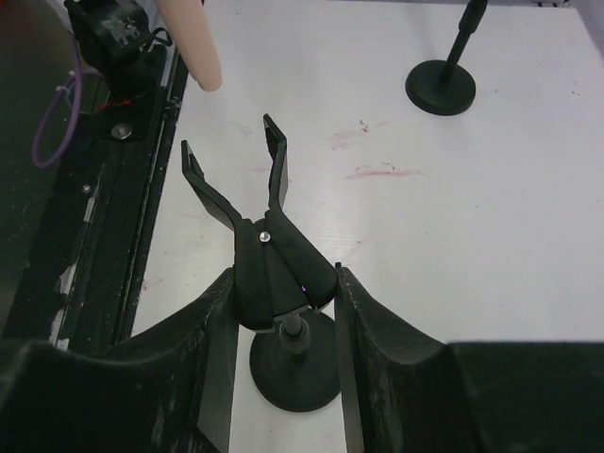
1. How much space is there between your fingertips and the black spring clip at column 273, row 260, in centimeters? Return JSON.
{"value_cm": 1.6}
